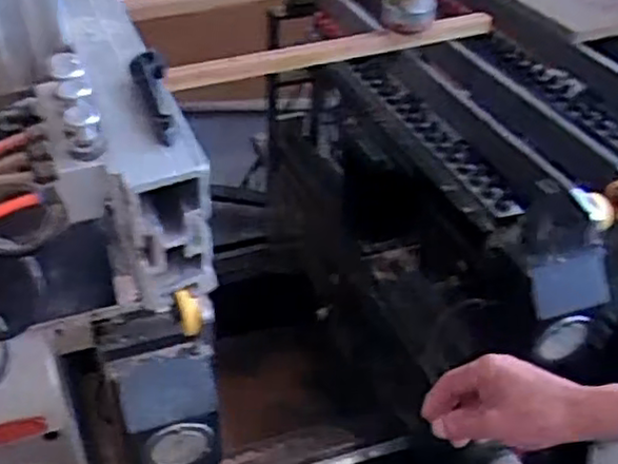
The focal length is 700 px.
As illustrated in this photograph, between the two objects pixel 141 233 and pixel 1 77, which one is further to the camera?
pixel 1 77

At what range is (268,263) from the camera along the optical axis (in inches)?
71.51

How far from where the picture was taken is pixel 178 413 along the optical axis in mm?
791

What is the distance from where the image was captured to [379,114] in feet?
4.24

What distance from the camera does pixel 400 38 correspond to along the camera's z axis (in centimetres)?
114.6

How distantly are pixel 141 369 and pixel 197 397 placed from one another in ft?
0.25

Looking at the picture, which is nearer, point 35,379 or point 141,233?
point 141,233

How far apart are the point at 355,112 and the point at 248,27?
0.960 feet

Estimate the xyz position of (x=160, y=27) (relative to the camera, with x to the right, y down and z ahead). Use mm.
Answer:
(-278, -378, 1296)

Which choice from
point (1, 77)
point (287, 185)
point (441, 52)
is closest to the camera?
point (1, 77)

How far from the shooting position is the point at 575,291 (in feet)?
3.17

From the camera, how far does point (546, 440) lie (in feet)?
1.93

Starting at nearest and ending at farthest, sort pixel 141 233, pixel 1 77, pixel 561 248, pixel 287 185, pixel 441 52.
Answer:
pixel 141 233 → pixel 1 77 → pixel 561 248 → pixel 441 52 → pixel 287 185

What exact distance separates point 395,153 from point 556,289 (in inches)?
15.53

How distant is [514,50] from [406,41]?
0.36 metres

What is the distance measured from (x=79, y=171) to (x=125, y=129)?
0.133ft

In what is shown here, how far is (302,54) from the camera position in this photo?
1.11 meters

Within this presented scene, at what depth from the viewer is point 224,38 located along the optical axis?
4.710 feet

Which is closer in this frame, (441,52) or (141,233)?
(141,233)

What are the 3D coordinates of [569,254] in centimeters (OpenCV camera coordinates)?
(32.9, 3.0, 96.3)

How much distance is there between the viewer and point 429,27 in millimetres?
1151

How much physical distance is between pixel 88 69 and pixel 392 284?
3.181 feet

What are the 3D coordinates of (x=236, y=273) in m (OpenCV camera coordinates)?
(-0.190, 0.107, 1.796)
